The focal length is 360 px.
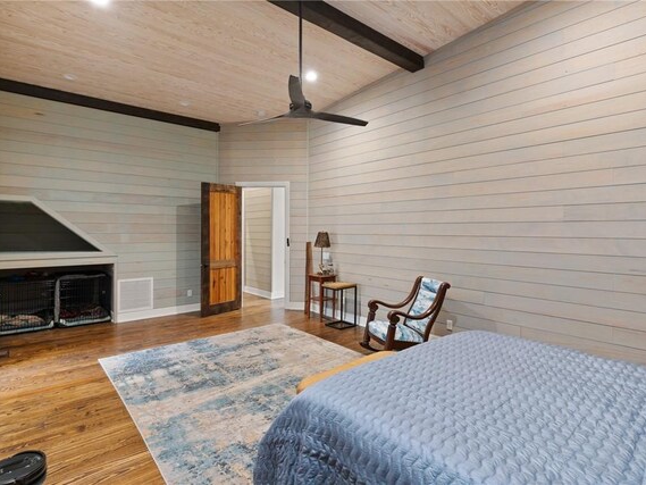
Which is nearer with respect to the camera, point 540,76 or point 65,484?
point 65,484

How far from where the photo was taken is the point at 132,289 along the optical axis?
549 cm

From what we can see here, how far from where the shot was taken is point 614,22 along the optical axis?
271 cm

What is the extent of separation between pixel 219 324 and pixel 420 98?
4.06 meters

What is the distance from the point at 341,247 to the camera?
5.41 m

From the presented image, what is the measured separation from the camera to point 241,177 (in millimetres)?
6260

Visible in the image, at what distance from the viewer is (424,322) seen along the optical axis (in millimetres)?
3765

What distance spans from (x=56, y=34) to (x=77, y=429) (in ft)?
11.9

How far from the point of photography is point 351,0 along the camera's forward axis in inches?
123

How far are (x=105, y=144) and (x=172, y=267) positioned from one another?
6.90 feet

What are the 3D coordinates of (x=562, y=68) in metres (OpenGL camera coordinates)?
(2.01, 1.46, -2.99)

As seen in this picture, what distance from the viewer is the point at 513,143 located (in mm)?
3326

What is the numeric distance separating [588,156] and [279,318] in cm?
429

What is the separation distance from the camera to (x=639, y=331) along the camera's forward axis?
8.61ft

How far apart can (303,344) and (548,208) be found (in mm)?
2895

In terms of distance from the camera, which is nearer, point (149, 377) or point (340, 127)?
point (149, 377)

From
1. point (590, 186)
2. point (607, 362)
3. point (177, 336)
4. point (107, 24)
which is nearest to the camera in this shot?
point (607, 362)

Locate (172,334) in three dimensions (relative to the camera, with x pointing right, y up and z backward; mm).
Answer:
(-1986, -1209, -4693)

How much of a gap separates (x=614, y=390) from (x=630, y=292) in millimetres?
1556

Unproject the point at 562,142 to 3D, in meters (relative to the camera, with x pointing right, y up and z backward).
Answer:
(2.02, 0.84, -3.00)

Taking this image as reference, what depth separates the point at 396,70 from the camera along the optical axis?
4.45 m

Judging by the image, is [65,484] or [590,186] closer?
[65,484]

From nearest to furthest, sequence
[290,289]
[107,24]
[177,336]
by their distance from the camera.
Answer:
[107,24] < [177,336] < [290,289]
